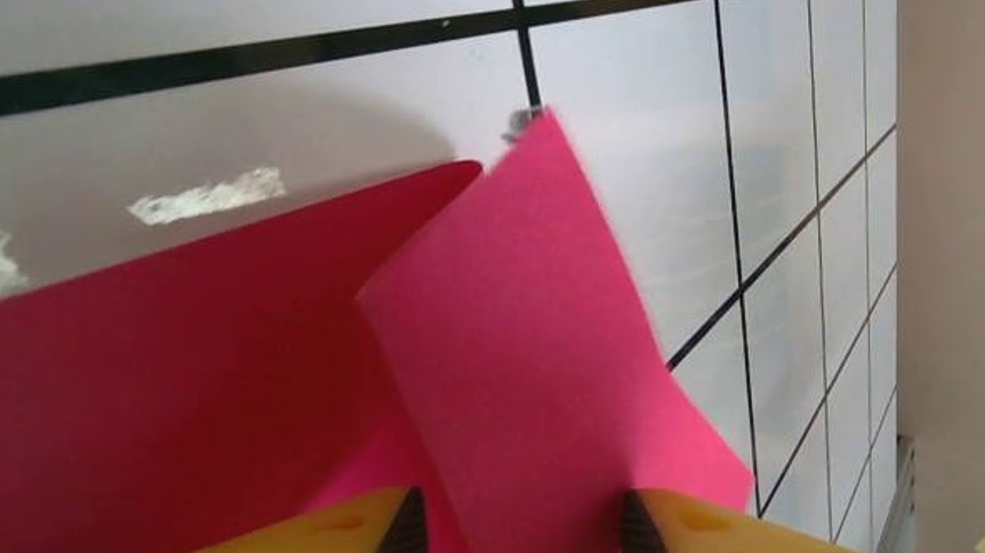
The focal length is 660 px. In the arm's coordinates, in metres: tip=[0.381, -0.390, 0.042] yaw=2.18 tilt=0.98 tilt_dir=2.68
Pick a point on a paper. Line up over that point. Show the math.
Paper: at (545, 405)
Going straight down, the gripper lands at: (525, 517)
Offset right in the picture ≈ 0.001 m
Offset up in the picture ≈ 0.016 m
Picture right, in the arm's axes = (cos(yaw), sin(yaw)) = (cos(2.18), sin(2.18)) = (-0.572, 0.820)
Picture up, in the arm's axes = (-sin(yaw), cos(yaw)) = (-0.820, -0.572)
Move = offset right × picture right + offset up × picture up = 0.001 × (-0.572, 0.820) + 0.016 × (-0.820, -0.572) = (-0.014, -0.008) m
New position = tip + move = (0.381, -0.390) + (-0.014, -0.008) = (0.367, -0.398) m
Length of the move = √((-0.014)² + (-0.008)²) = 0.016 m
Lined up to begin with (within 0.02 m)? 0.016 < 0.02, so yes
